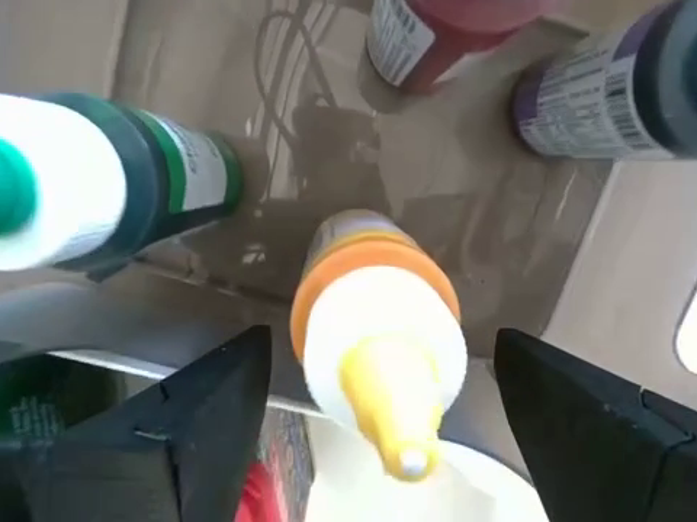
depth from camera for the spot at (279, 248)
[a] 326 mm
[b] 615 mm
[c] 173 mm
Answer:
c
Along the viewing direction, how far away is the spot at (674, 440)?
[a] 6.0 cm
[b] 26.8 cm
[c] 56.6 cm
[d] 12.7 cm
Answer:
a
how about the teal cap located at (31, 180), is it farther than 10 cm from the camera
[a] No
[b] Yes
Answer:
a
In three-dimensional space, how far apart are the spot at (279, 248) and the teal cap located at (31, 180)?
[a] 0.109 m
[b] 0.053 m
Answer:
a
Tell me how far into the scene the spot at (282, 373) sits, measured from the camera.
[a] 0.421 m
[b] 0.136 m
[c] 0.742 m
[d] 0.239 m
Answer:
b
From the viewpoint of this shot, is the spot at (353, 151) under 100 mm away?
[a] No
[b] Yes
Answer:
a
